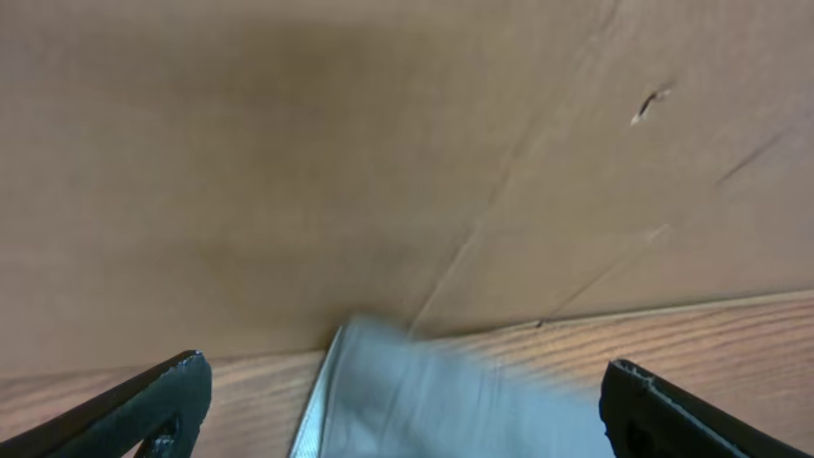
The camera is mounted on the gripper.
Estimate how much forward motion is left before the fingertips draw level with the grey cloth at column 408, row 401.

149 mm

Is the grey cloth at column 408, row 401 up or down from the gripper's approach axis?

down

